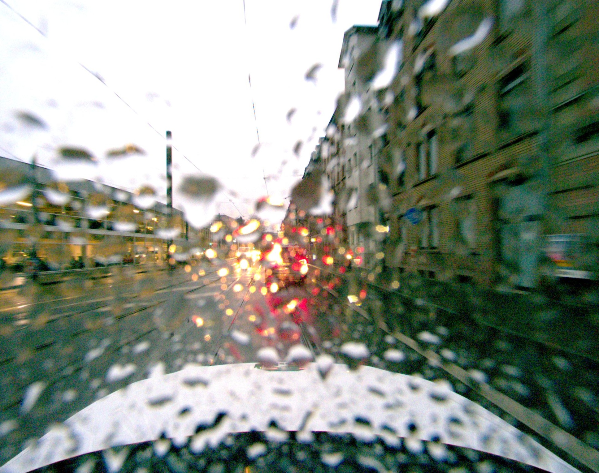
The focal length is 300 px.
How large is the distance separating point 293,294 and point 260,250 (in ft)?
7.16

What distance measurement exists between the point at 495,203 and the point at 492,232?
924 mm

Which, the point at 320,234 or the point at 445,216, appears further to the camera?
the point at 320,234

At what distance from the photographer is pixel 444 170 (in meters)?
12.9

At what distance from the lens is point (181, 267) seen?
27507 millimetres

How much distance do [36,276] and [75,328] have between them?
1361cm

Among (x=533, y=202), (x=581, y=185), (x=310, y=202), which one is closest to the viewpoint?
(x=581, y=185)

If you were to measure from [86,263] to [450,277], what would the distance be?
24.5 m

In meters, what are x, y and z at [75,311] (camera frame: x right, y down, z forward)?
(-5.69, 1.88, 7.04)

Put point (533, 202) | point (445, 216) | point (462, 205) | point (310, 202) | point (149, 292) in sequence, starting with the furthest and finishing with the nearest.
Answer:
point (310, 202) > point (445, 216) > point (462, 205) > point (149, 292) > point (533, 202)

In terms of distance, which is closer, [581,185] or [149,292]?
[581,185]

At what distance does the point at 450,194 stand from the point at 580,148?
3.27 meters

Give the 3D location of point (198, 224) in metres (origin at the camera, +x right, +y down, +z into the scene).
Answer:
(-18.23, -2.09, 52.12)

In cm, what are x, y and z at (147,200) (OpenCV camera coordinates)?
(-1643, -372, 3086)

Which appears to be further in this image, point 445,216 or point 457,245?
point 445,216

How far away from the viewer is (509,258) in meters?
10.1

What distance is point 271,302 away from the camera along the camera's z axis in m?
11.7

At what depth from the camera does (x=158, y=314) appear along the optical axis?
6.79 metres

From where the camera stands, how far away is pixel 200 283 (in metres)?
13.4

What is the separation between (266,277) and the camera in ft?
38.7

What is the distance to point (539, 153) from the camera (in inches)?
341

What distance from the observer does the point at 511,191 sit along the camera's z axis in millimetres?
10031

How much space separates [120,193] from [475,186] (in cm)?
2738
